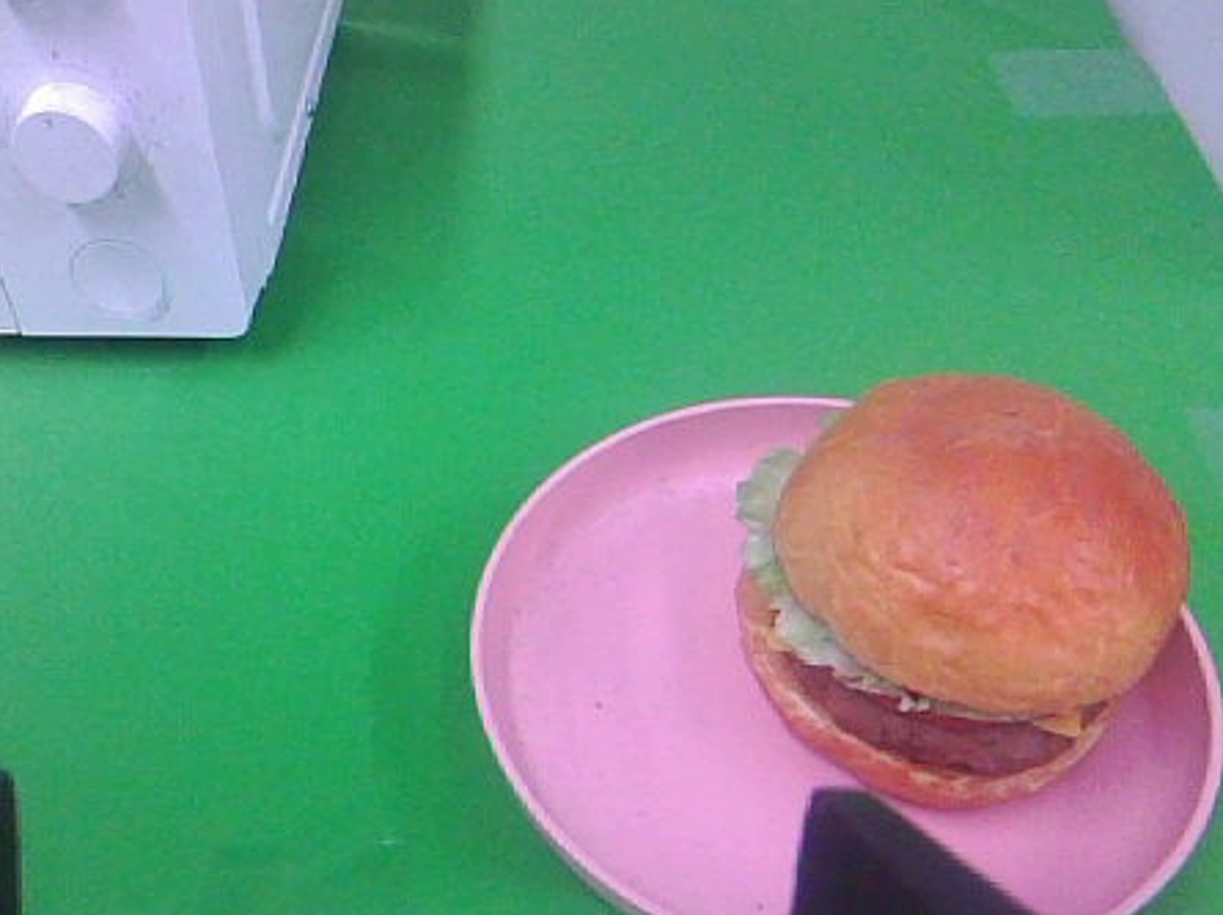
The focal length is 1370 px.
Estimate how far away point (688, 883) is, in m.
0.38
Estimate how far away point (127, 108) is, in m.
0.46
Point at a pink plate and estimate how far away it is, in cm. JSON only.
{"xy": [641, 743], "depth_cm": 41.2}
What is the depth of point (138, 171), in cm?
47.8
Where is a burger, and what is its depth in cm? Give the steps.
Location: (963, 567)
Endpoints: (772, 703), (1150, 468)
Apparent span = sqrt((1150 - 772)**2 + (703 - 468)**2) = 445 px
Actual span ~ 11.8 cm
Depth = focal length * actual span / apparent span = 1370 * 11.8 / 445 = 36.3 cm
